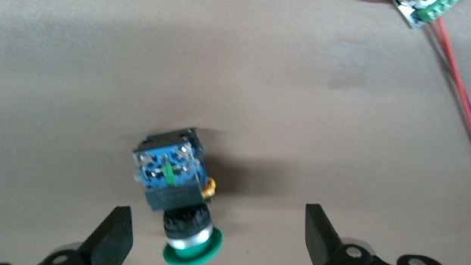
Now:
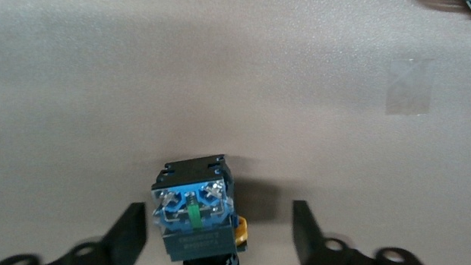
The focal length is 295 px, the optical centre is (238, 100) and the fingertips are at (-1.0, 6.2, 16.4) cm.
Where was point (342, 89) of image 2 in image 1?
[290, 70]
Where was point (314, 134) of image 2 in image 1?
[270, 108]
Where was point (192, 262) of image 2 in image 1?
[169, 212]
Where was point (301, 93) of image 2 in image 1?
[257, 75]
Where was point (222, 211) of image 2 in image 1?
[190, 169]
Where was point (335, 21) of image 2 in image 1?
[281, 14]
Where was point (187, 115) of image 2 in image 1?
[163, 96]
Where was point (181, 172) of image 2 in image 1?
[158, 140]
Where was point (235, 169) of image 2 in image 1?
[206, 140]
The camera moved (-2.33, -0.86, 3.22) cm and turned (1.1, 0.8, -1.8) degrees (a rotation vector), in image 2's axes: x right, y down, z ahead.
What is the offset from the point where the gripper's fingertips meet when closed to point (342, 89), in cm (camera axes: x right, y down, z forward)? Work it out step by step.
Same point in image 1: (290, 70)
Lens distortion: small
Corrected for the turn = (290, 70) rotated by (-1.1, -0.8, 1.8) degrees = (287, 77)
Disparity in x = 287 - 342 = -55 px
Pixels from centre = 287 - 238 = 49 px
Depth = (focal length × move right - pixels from centre × move ahead) / disparity = (295 × (-2.33) - 49 × 3.22) / (-55) = (-687.35 - 157.78) / (-55) = -845.13 / (-55) = 15.4 cm
Right of the camera = (x - centre x) × depth / focal length = (342 - 238) × 15.4 / 295 = 5.4 cm
Down from the camera = (y - centre y) × depth / focal length = (89 - 100) × 15.4 / 295 = -0.6 cm
From the fingertips = (right, down, depth) - fingertips = (5.4, -0.6, 15.4) - (-1.0, 6.2, 16.4) = (6.4, -6.8, -1.0) cm
Between the fingers? no
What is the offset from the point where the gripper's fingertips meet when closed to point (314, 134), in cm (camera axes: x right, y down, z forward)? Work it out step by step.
Same point in image 1: (270, 108)
Lens distortion: small
Corrected for the turn = (270, 108) rotated by (-1.1, -0.8, 1.8) degrees = (266, 115)
Disparity in x = 266 - 314 = -48 px
Pixels from centre = 266 - 238 = 28 px
Depth = (focal length × move right - pixels from centre × move ahead) / disparity = (295 × (-2.33) - 28 × 3.22) / (-48) = (-687.35 - 90.16) / (-48) = -777.51 / (-48) = 16.2 cm
Right of the camera = (x - centre x) × depth / focal length = (314 - 238) × 16.2 / 295 = 4.2 cm
Down from the camera = (y - centre y) × depth / focal length = (134 - 100) × 16.2 / 295 = 1.9 cm
From the fingertips = (right, down, depth) - fingertips = (4.2, 1.9, 16.2) - (-1.0, 6.2, 16.4) = (5.2, -4.3, -0.2) cm
Between the fingers? no
